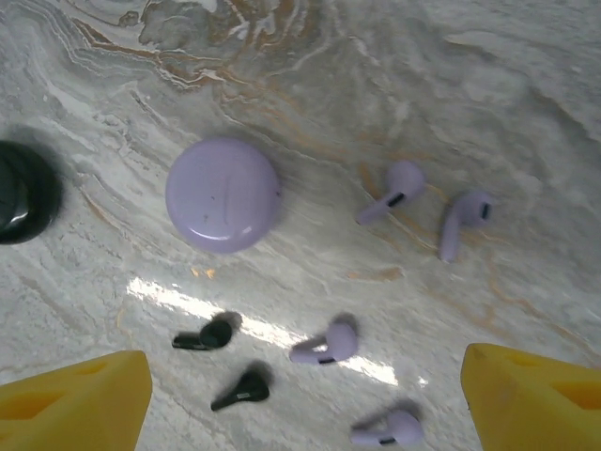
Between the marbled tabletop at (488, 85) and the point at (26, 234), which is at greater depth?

That's the point at (26, 234).

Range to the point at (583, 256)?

15.2 cm.

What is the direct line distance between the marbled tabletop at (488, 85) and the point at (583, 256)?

Around 8.2 cm, point to point.

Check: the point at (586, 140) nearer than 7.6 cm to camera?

No

